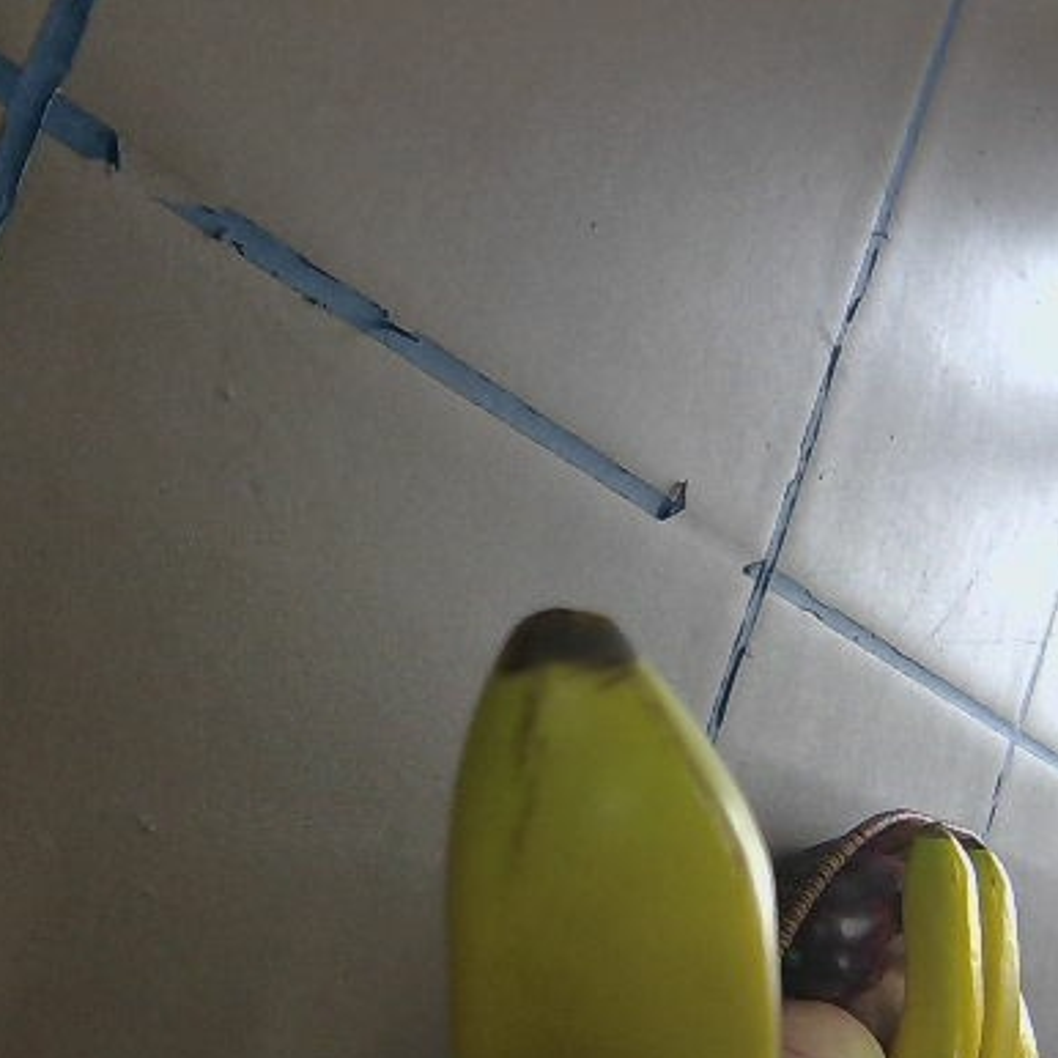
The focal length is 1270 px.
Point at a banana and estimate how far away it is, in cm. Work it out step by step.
Position in the image: (609, 870)
Edge pixels: (449, 922), (770, 916)
Size in pixels = √((770 − 449)² + (922 − 916)²) = 321 px
True size ≈ 3.5 cm
Depth = focal length × true size ÷ size in pixels = 1270 × 3.5 ÷ 321 = 13.8 cm
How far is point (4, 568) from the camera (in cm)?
31.9
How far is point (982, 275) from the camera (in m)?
0.711
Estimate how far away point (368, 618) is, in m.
0.414
